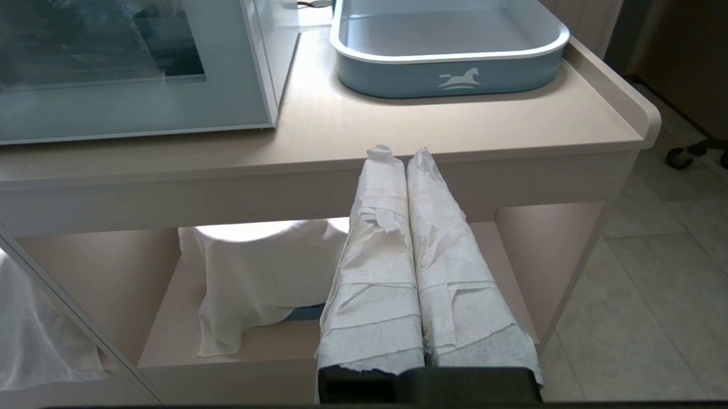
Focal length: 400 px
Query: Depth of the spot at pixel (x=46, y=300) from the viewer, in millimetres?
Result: ~788 millimetres
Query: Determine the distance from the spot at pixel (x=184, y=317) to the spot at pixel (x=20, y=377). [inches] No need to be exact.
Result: ~13 inches
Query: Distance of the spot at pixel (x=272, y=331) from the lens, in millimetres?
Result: ~859 millimetres
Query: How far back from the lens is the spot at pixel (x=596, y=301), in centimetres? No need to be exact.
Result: ~133 centimetres
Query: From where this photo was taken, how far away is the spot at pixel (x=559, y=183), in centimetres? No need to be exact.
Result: ~51 centimetres
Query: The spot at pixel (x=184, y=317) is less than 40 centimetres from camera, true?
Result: nope
